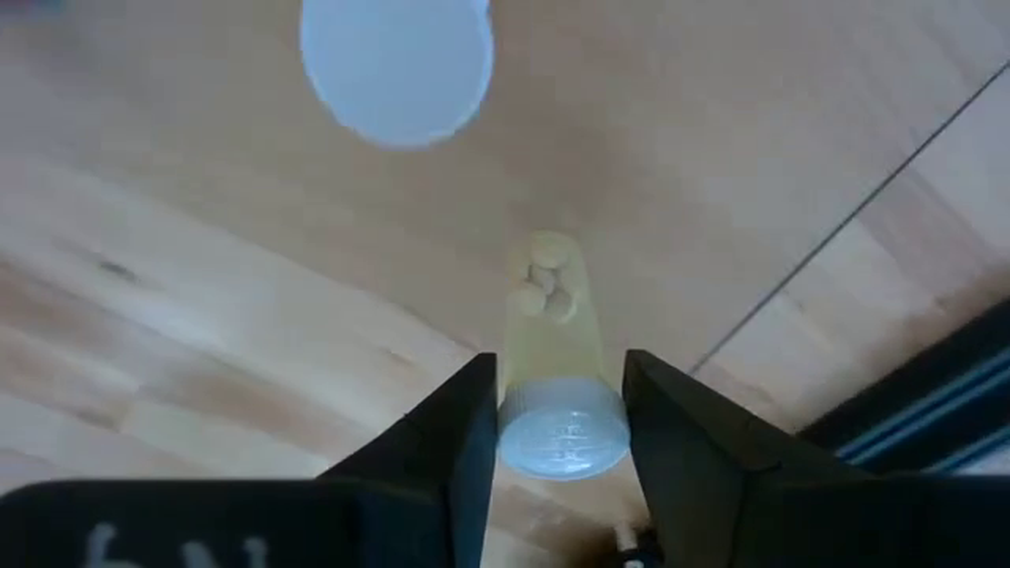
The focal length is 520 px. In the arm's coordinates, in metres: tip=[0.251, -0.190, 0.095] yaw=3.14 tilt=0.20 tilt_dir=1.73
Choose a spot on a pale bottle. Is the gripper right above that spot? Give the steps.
Pale bottle: at (554, 379)
Where the gripper would land: (559, 373)
Gap right in the picture ≈ -0.002 m
Gap up in the picture ≈ 0.007 m
Picture right, in the arm's axes = (cos(yaw), sin(yaw)) = (cos(3.14), sin(3.14)) = (-1.000, 0.002)
Picture up, in the arm's axes = (-sin(yaw), cos(yaw)) = (-0.002, -1.000)
Move = gap right × picture right + gap up × picture up = -0.002 × (-1.000, 0.002) + 0.007 × (-0.002, -1.000) = (0.002, -0.007) m
Goal = tip + move = (0.251, -0.190) + (0.002, -0.007) = (0.253, -0.197) m
Distance to move = √(0.002² + (-0.007)²) = 0.007 m
Lined up (within 0.02 m)? 0.007 < 0.02, so yes
